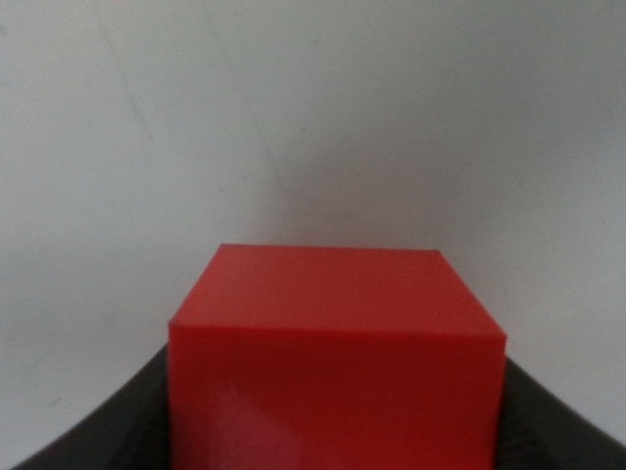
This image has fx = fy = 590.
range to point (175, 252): 6.0 in
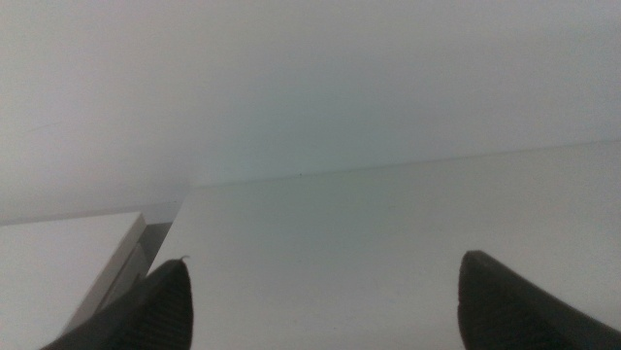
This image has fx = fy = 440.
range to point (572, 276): 16.2 in
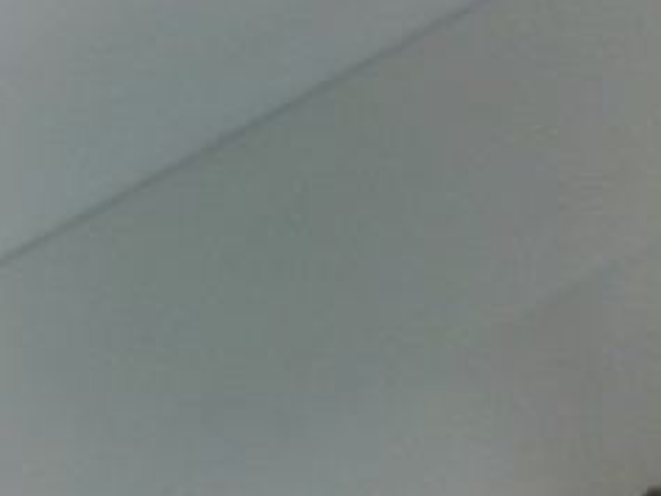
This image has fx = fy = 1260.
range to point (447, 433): 22.9 in
